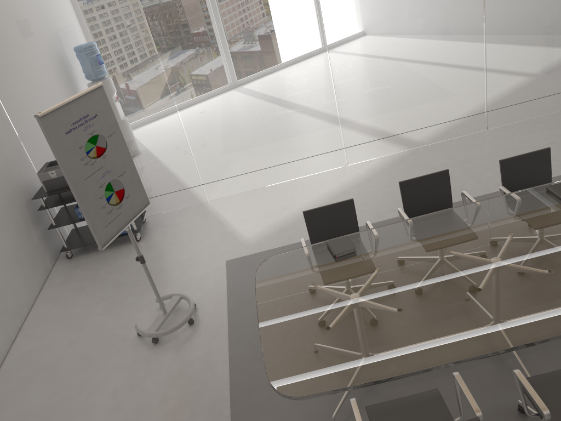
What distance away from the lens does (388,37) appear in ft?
18.5

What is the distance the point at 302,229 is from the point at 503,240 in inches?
94.3

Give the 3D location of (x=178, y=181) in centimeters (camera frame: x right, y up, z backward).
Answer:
(-130, 37, -617)

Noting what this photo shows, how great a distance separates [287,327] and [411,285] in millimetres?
797

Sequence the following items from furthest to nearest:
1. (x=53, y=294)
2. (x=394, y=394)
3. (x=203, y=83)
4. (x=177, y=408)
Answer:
1. (x=203, y=83)
2. (x=53, y=294)
3. (x=177, y=408)
4. (x=394, y=394)

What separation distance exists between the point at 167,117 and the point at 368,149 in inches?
101

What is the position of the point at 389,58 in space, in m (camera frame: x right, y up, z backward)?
(1.30, 1.80, -5.76)

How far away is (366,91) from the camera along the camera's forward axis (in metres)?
5.91

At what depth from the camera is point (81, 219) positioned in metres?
5.61

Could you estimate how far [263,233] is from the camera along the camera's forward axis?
5323 mm

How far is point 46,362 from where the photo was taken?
425 cm

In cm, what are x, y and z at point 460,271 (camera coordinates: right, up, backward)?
(111, -37, -298)

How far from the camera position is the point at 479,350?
2.44 m

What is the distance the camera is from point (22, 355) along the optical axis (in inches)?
174

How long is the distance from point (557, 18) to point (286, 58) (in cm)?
326

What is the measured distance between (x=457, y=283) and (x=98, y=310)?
11.3 ft

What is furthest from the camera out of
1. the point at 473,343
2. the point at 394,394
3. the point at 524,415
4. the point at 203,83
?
the point at 203,83

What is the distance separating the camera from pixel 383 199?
538 cm

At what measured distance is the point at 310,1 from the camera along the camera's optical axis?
17.6 feet

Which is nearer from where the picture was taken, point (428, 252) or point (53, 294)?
point (428, 252)

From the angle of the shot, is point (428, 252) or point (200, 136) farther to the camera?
point (200, 136)

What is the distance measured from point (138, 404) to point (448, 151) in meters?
4.55

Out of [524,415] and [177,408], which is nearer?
[524,415]
